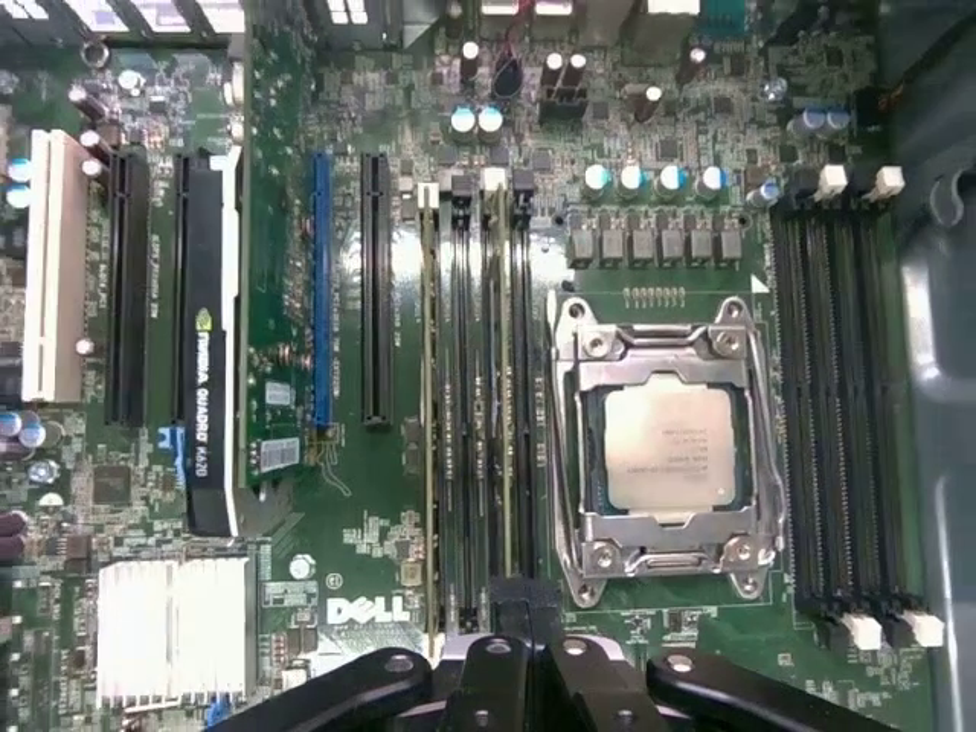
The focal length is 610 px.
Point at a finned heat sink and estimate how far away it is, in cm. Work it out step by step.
Pixel: (173, 626)
Edges: (98, 630), (247, 630)
Apparent size = 247 - 98 = 149 px
Real size: about 4.4 cm
Distance from the camera = focal length * real size / apparent size = 610 * 4.4 / 149 = 18.0 cm
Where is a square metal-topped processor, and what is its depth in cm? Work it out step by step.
Pixel: (671, 443)
Edges: (662, 373), (676, 515)
Apparent size = sqrt((676 - 662)^2 + (515 - 373)^2) = 143 px
Real size: about 4.7 cm
Distance from the camera = focal length * real size / apparent size = 610 * 4.7 / 143 = 20.0 cm
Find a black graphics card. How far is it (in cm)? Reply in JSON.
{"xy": [206, 337], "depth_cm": 13.2}
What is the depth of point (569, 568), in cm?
19.9
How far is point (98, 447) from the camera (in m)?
0.195
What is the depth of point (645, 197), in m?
0.213
